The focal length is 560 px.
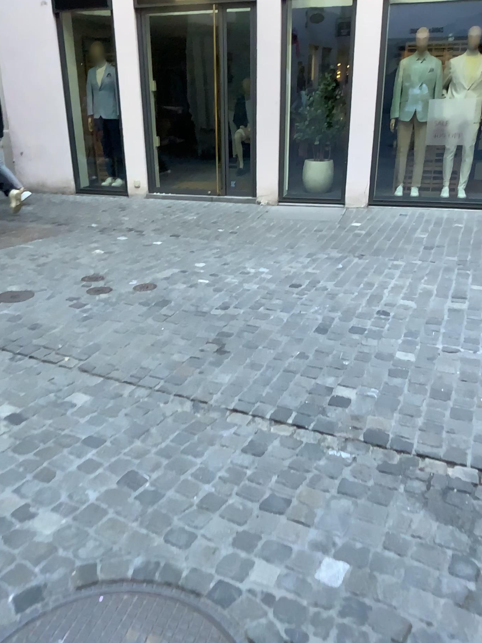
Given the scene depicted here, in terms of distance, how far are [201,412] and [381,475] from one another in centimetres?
85

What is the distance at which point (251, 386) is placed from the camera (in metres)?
2.73

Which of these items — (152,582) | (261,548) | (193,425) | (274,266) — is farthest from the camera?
(274,266)

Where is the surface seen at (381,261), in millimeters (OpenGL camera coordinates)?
(1182, 505, -4679)

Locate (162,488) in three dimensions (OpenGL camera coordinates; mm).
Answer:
(-282, -598, -1999)

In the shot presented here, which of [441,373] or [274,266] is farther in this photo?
[274,266]

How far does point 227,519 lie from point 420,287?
2.72 meters

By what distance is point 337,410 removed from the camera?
2523 mm

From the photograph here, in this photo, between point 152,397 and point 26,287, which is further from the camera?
point 26,287

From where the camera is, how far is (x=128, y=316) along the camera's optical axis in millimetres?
3545

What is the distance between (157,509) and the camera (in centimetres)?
189

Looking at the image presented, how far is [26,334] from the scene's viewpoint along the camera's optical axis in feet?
10.8

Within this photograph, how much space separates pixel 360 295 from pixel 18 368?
2.25m

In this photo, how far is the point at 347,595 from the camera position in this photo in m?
1.56

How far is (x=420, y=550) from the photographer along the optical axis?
1716 mm

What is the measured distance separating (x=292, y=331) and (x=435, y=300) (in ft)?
3.72

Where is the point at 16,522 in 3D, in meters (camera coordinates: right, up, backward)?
(-0.74, -0.66, -1.83)

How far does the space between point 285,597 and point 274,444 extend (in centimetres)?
77

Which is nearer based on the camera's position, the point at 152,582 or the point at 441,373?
the point at 152,582

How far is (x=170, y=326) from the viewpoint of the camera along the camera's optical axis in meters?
3.39

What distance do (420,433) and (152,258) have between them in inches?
117

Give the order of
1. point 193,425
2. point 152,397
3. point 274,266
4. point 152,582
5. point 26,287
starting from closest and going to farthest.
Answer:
point 152,582 < point 193,425 < point 152,397 < point 26,287 < point 274,266

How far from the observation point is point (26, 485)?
6.59 feet
